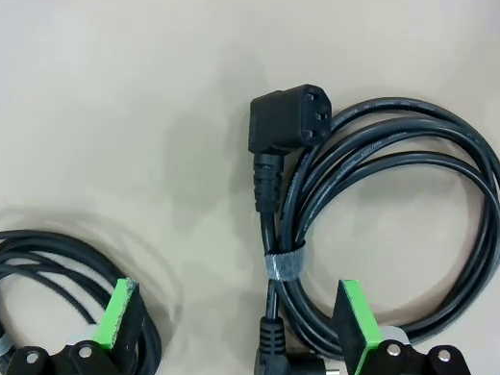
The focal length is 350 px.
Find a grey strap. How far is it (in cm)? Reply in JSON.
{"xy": [285, 266], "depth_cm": 15.6}
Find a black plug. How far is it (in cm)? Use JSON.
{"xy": [291, 118], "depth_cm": 12.6}
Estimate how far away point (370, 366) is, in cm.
8.2
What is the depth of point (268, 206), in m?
0.152
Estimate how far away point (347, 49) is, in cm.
14.8
